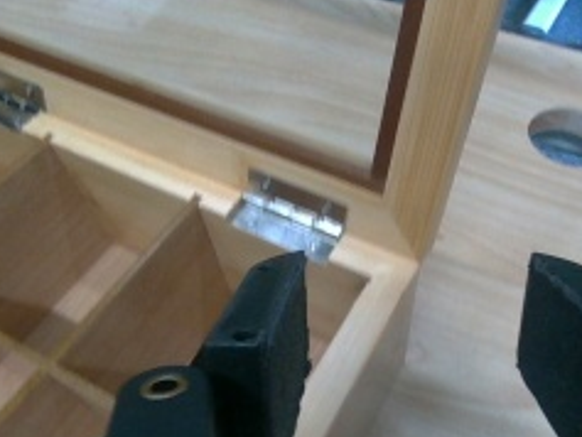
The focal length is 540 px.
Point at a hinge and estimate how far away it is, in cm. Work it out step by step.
Pixel: (288, 217)
Edge pixels: (278, 245), (300, 190)
Size in pixels = √((300 − 278)² + (245 − 190)²) = 59 px
Real size ≈ 2.0 cm
Depth = focal length × real size ÷ size in pixels = 540 × 2.0 ÷ 59 = 18.3 cm
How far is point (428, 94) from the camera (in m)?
0.145
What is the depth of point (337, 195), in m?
0.171
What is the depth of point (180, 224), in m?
0.180
